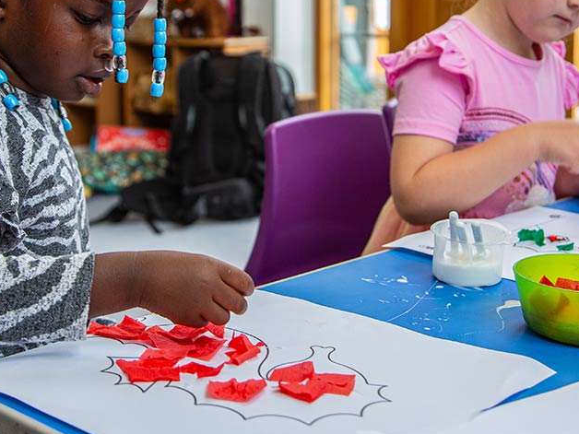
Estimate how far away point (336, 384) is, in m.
0.68
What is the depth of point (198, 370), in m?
0.71
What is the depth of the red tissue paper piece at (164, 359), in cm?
73.4
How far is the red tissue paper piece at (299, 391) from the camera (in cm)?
66.5
